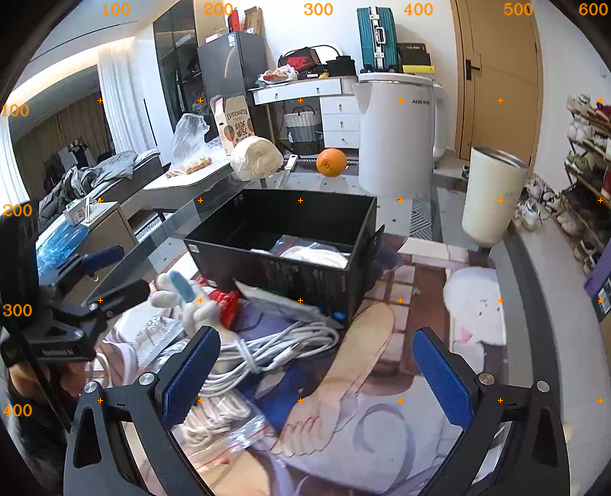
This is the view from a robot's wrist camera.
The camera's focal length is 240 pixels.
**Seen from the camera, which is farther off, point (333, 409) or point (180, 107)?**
point (180, 107)

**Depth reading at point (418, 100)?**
270 mm

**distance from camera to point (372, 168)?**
383 mm

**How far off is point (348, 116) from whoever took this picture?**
1638 mm

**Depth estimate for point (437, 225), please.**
320 mm

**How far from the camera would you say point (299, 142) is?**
2025 mm

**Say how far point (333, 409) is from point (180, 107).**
3185 mm

